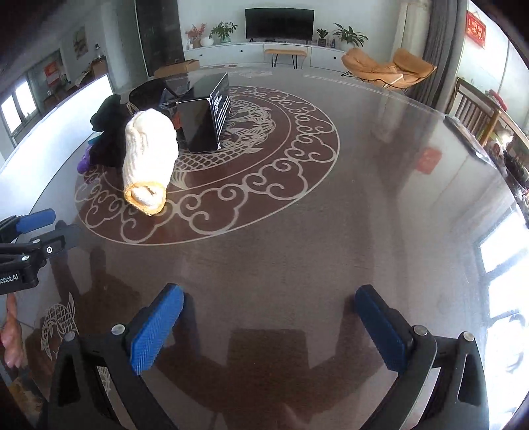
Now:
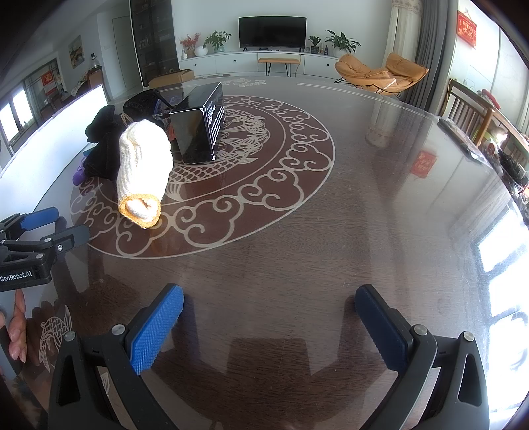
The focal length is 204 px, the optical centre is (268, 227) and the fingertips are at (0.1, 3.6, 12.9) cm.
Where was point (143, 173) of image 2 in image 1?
[149, 161]
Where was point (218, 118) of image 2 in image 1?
[224, 108]
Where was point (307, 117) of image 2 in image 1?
[313, 109]
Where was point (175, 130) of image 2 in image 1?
[181, 119]
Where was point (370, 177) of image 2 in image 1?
[374, 171]
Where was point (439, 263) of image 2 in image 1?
[440, 260]
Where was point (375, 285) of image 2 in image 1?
[375, 281]
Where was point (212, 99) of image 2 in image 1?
[218, 89]
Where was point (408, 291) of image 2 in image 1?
[409, 288]
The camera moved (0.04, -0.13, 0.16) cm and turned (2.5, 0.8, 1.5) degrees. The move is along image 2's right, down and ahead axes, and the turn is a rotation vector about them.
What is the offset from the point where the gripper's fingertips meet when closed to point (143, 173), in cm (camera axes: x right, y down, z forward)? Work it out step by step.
Same point in image 1: (149, 161)
Lens distortion: too large to triangulate
Depth by eye ≈ 12.2 cm
Right of the camera ≈ -8.9 cm
Down from the camera ≈ -3.9 cm
From the fingertips = (right, down, depth) - fingertips = (-8.9, -3.9, 12.2) - (0.1, 3.6, 12.9) = (-9.0, -7.5, -0.7) cm
If I closed now, would that point be between the fingertips? no
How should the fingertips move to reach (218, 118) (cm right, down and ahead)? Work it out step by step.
Same point in image 1: (224, 108)
Lens distortion: too large to triangulate
Depth by eye ≈ 19.2 cm
Right of the camera ≈ -5.3 cm
Down from the camera ≈ -11.7 cm
From the fingertips = (right, down, depth) - fingertips = (-5.3, -11.7, 19.2) - (0.1, 3.6, 12.9) = (-5.4, -15.3, 6.3) cm
If I closed now, would that point be between the fingertips? no
